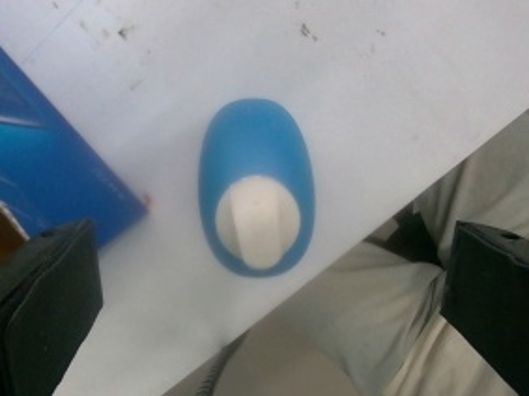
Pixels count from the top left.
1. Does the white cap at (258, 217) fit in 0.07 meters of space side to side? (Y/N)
Y
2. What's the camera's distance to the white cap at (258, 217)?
14.9 centimeters
